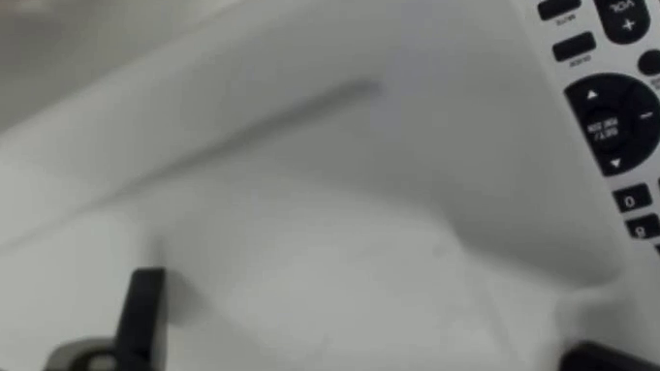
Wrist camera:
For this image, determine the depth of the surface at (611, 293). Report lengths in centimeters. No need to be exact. 14 cm
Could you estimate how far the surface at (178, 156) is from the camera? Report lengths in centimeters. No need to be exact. 14 cm
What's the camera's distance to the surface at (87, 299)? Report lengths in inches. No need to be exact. 6 in
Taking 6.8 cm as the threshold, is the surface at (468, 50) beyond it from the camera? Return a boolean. True
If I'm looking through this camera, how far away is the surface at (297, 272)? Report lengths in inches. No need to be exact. 6 in
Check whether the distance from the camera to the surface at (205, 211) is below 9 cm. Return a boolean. False
